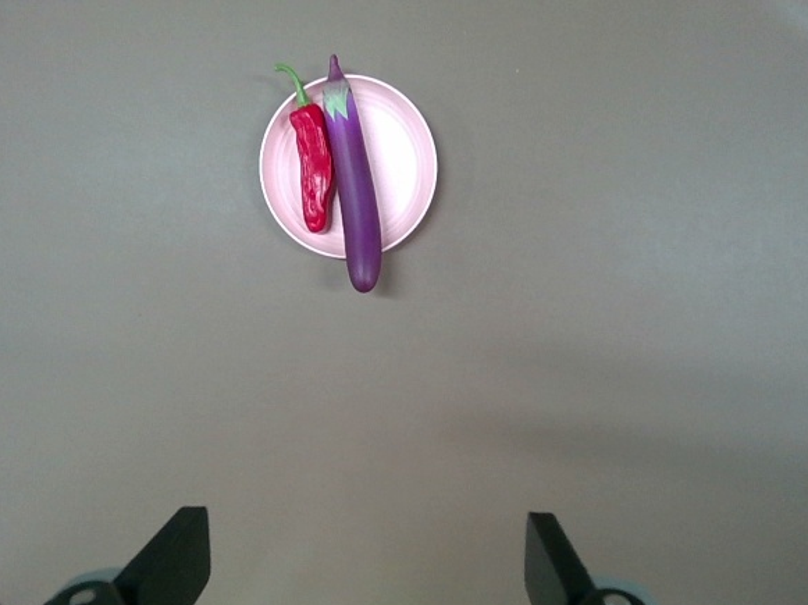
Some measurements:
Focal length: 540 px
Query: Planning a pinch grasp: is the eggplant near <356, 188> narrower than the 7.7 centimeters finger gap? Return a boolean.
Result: True
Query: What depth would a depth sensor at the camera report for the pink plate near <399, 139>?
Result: 61.1 centimeters
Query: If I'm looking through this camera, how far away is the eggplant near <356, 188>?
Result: 57.1 centimeters
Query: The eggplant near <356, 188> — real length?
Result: 25.6 centimeters
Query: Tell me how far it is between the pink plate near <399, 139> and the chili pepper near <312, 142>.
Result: 10.1 centimeters
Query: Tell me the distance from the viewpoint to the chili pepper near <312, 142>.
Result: 57.9 centimeters
